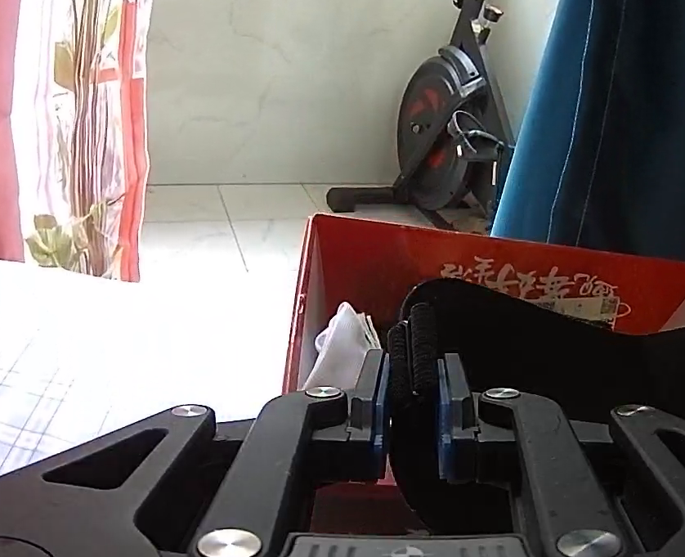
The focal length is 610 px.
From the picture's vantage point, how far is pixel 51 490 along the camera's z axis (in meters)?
0.07

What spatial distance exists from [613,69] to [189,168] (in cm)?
174.9

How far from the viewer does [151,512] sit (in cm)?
7.1

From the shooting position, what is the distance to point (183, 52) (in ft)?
5.98

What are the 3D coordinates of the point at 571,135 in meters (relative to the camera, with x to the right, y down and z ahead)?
(0.201, -0.124, 0.501)

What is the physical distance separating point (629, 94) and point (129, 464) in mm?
503

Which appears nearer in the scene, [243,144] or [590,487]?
[590,487]

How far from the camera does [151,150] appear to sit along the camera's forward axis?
1.95 meters

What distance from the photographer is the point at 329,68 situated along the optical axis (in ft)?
6.51

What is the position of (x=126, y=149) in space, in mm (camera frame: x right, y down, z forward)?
(-340, -193, 898)

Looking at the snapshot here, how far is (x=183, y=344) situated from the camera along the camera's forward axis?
0.47 metres

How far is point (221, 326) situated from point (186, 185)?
1630 mm

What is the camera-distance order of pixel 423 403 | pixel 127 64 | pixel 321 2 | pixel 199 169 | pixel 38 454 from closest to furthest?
1. pixel 423 403
2. pixel 38 454
3. pixel 127 64
4. pixel 321 2
5. pixel 199 169

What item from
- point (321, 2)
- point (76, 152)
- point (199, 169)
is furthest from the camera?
point (199, 169)

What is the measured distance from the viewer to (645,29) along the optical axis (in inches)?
17.09

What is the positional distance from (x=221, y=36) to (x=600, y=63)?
162.0 centimetres

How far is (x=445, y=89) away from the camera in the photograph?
66.65 inches

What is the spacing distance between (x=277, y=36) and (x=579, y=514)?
2002mm

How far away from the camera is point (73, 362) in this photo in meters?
0.43

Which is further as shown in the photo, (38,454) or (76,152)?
(76,152)

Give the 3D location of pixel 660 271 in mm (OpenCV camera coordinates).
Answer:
(237, -2, 416)

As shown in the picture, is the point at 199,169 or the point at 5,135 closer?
the point at 5,135

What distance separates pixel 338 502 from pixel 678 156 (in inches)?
17.73
